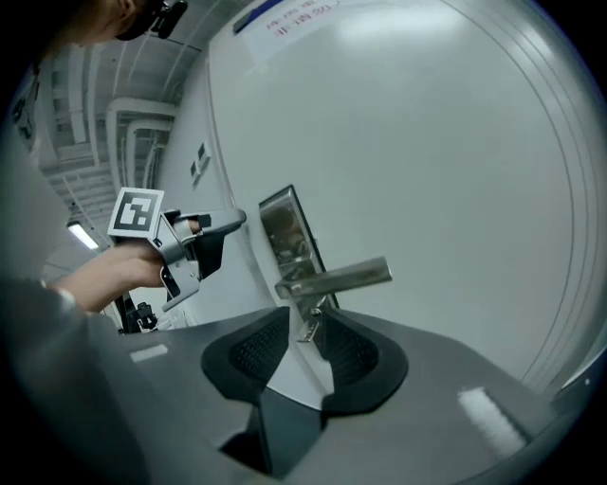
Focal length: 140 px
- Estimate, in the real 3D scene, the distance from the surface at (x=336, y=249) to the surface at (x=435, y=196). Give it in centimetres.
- That's roughly 13.4 centimetres.
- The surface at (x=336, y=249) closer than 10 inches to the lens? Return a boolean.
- True
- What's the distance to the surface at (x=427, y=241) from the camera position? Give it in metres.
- 0.132 metres from the camera.
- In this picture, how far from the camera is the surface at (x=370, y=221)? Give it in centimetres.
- Somewhere near 16.1 centimetres.
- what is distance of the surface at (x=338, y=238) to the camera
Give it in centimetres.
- Around 18.4 centimetres.
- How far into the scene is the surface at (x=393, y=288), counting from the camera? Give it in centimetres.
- Its depth is about 15.9 centimetres.
